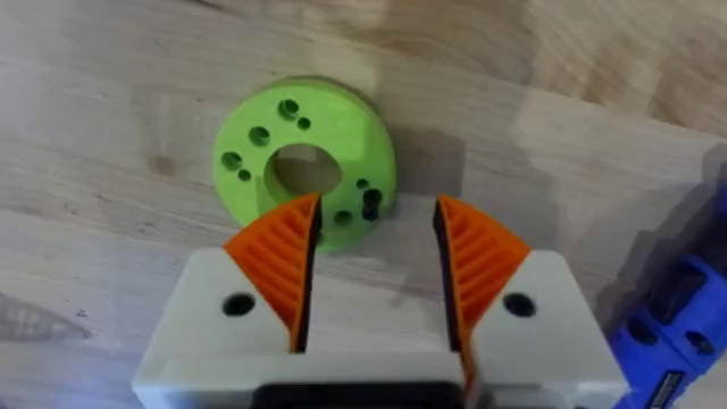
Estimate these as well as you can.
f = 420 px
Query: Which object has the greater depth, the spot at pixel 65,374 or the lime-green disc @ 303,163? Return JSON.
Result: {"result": "spot at pixel 65,374"}
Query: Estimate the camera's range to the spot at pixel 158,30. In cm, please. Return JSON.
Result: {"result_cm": 19.0}
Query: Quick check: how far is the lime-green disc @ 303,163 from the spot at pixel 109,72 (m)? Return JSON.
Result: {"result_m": 0.102}
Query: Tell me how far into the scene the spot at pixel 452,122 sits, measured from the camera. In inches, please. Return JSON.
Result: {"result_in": 8.2}
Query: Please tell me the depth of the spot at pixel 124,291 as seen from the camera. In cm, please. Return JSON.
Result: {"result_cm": 26.4}
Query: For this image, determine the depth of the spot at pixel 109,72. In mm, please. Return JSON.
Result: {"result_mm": 199}
